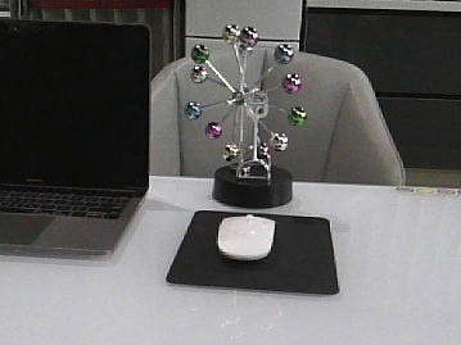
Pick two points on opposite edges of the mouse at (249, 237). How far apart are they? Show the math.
True size ≈ 5.6 cm
Edge pixels: (219, 234), (272, 240)
Apparent size = sqrt((272 - 219)^2 + (240 - 234)^2) = 53 px
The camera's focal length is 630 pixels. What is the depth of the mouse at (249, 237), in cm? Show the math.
Distance from the camera = focal length * true size / apparent size = 630 * 5.6 / 53 = 66.6 cm
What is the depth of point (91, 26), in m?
0.80
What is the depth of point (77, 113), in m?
0.83
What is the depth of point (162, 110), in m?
1.04
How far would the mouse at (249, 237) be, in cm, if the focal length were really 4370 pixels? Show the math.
Distance from the camera = focal length * true size / apparent size = 4370 * 5.6 / 53 = 461.7 cm
